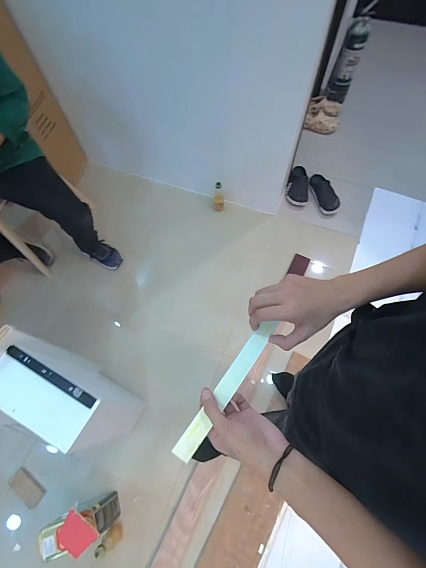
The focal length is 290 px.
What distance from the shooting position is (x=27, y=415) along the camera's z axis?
0.640 m

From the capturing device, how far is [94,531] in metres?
0.880

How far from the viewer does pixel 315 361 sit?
52.8cm

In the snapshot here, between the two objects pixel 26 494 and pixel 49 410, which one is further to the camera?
pixel 26 494

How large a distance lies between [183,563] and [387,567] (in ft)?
3.603

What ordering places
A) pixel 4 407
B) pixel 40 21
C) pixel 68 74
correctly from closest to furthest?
pixel 4 407, pixel 40 21, pixel 68 74

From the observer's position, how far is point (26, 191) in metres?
1.161

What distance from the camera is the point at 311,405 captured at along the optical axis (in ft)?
1.547

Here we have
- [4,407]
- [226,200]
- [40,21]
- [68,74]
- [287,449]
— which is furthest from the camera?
[226,200]

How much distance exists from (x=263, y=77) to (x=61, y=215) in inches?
38.19

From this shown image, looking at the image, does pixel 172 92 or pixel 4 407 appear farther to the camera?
pixel 172 92

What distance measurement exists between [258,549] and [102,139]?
6.365 feet

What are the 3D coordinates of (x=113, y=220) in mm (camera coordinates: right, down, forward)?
(-621, -397, 1845)

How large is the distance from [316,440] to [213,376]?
948 millimetres

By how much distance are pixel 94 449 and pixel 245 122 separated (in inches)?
59.99

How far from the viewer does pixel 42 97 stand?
139.1cm

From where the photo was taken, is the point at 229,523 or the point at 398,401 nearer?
the point at 398,401

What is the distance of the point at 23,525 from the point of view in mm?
1089

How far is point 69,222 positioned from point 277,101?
1022 mm

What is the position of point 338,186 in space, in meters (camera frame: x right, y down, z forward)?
(0.703, -0.547, 1.649)

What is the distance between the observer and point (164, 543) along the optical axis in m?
1.062

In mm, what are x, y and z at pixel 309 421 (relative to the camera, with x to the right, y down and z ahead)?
(153, 218, 467)

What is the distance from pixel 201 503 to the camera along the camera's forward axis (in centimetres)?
115.1
